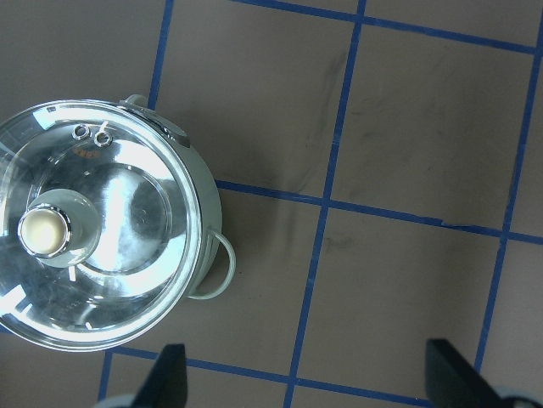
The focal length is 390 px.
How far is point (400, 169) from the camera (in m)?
0.503
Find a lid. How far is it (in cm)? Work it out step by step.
Pixel: (100, 223)
Edges: (100, 102), (100, 348)
Apparent size = 348 - 102 = 246 px
Physical size ~ 23.2 cm
Distance from the camera = focal length * physical size / apparent size = 390 * 23.2 / 246 = 36.8 cm
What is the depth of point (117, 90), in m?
0.501
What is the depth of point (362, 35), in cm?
49.7
